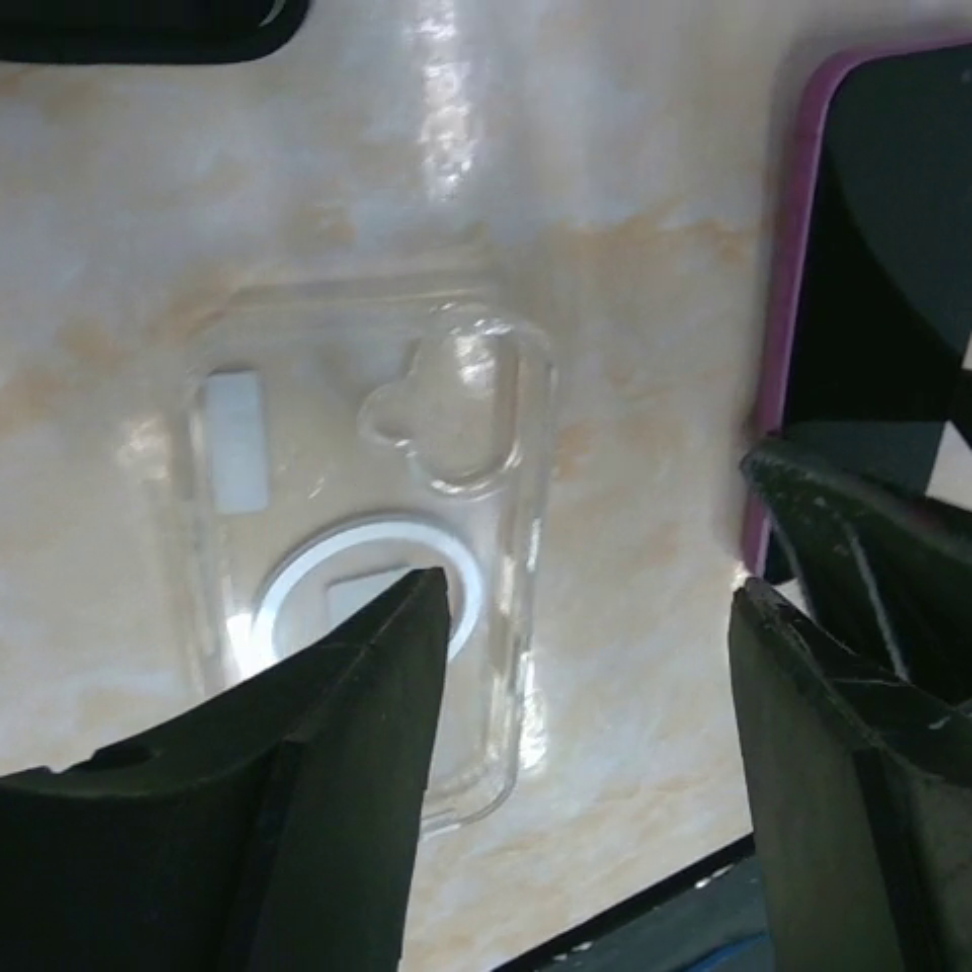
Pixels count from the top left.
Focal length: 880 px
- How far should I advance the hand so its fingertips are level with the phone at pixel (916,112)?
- 0.113 m
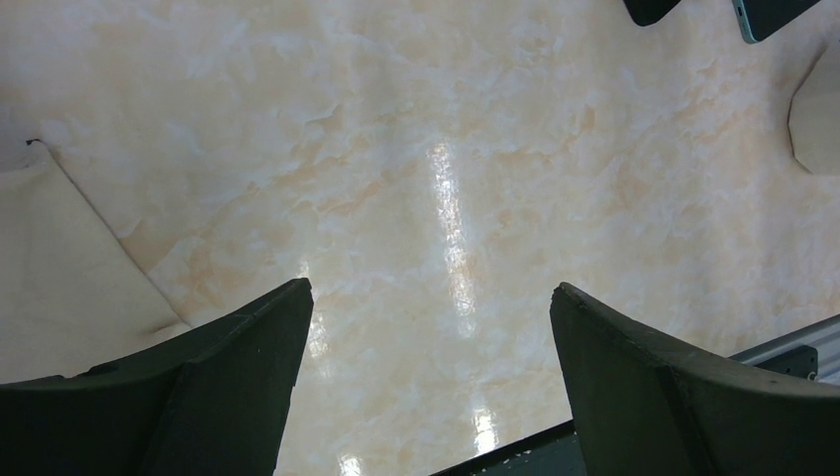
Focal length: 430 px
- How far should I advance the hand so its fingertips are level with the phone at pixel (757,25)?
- 0.323 m
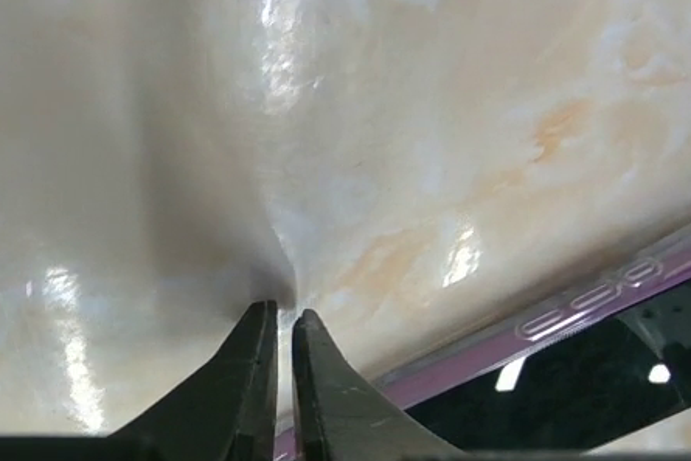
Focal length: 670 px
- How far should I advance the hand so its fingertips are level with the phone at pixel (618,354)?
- 0.013 m
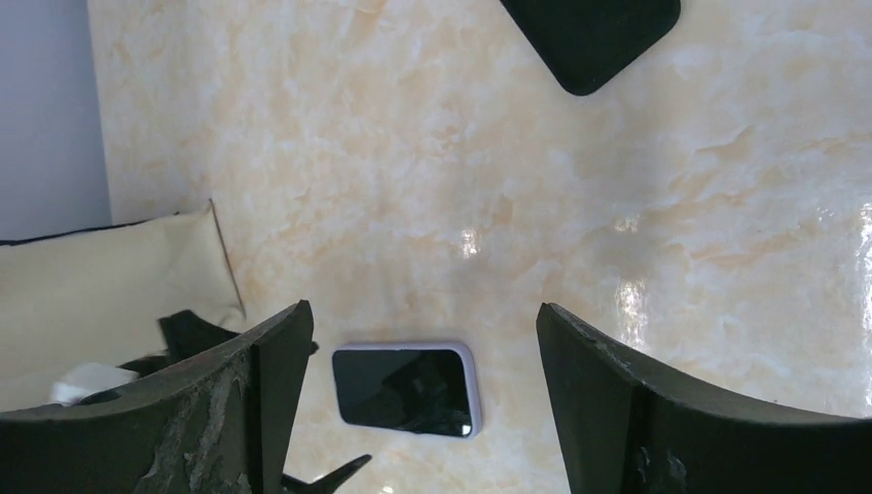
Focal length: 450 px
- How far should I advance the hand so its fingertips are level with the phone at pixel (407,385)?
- 0.074 m
